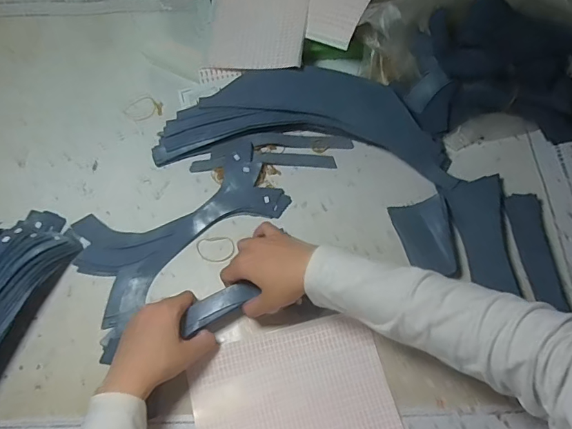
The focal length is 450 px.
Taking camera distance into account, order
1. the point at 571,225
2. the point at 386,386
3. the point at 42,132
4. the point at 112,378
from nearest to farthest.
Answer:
the point at 112,378, the point at 386,386, the point at 571,225, the point at 42,132

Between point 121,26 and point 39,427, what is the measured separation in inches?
21.56

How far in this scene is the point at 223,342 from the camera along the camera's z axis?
494mm

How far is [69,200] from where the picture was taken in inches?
22.60

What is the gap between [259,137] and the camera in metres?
0.593

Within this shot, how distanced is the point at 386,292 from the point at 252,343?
0.184 m

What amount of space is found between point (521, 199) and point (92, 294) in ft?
1.700

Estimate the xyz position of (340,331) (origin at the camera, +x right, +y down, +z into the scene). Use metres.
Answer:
(0.060, 0.129, 0.498)

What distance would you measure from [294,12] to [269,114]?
0.463 feet

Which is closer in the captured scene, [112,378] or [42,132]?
[112,378]

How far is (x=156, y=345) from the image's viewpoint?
1.401ft

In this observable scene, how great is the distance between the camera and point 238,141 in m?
0.592

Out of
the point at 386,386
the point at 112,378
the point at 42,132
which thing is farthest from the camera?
the point at 42,132

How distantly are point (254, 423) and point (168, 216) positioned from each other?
26.2 cm

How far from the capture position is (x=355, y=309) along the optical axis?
1.345 feet

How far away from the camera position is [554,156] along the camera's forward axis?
58.2 centimetres

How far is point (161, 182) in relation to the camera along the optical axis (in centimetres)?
58.6

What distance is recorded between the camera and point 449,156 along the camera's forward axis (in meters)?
0.593

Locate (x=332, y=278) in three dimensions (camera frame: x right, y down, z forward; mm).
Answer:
(42, 58, 404)

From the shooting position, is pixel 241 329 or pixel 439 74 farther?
pixel 439 74

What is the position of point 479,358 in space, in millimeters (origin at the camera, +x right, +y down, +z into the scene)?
(152, 113, 354)

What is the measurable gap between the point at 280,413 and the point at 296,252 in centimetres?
17.4
